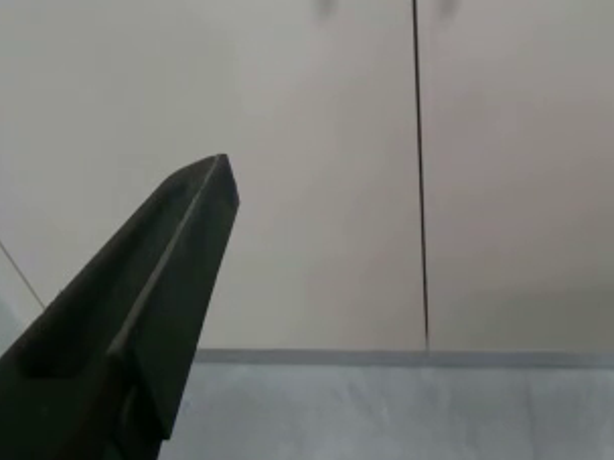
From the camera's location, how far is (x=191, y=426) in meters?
0.731

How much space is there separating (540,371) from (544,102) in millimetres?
392

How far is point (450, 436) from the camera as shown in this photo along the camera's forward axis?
670mm

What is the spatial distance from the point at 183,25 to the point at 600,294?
390 millimetres

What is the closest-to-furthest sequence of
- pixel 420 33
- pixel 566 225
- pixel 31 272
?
pixel 420 33, pixel 566 225, pixel 31 272

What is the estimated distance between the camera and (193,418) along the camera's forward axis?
2.418ft

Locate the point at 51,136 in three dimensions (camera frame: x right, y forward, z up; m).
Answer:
(-0.173, 0.498, 0.066)

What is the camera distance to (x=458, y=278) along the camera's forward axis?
53.9 cm

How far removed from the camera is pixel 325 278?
0.563 m

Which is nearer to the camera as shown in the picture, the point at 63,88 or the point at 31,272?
the point at 63,88

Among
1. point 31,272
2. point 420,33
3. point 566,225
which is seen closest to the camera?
point 420,33

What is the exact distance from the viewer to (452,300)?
1.841 ft

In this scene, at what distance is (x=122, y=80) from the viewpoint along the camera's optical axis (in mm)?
450

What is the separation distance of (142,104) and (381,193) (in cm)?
17.3

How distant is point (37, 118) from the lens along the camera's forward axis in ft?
1.600

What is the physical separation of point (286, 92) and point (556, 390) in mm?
458

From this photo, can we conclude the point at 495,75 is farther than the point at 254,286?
No

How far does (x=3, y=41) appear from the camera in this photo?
446 mm

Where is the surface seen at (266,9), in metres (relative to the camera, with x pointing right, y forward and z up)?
(-0.022, 0.395, 0.130)

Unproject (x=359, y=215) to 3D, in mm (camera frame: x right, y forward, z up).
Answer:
(42, 504, 11)

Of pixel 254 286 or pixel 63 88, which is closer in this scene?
pixel 63 88

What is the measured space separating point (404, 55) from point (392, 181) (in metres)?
0.104

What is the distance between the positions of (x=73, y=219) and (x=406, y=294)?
270mm
